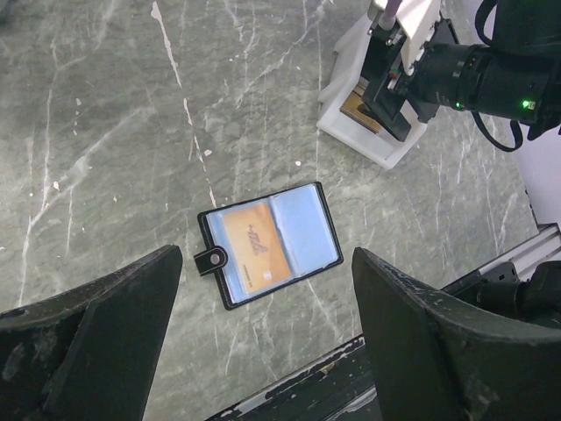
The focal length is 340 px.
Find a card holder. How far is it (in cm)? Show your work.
Location: (269, 241)
Edges: (251, 200), (278, 288)
Apparent size = sqrt((278 - 251)**2 + (288 - 200)**2) = 92 px
True size ~ 9.9 cm
Distance = focal length * true size / apparent size = 340 * 9.9 / 92 = 36.6 cm
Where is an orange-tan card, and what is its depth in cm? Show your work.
Location: (250, 225)
Edges: (244, 209), (269, 285)
Apparent size = sqrt((269 - 244)**2 + (285 - 209)**2) = 80 px
True size ~ 8.6 cm
Distance = focal length * true size / apparent size = 340 * 8.6 / 80 = 36.5 cm
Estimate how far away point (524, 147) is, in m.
0.682
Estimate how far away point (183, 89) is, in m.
0.370
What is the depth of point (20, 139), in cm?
29.4
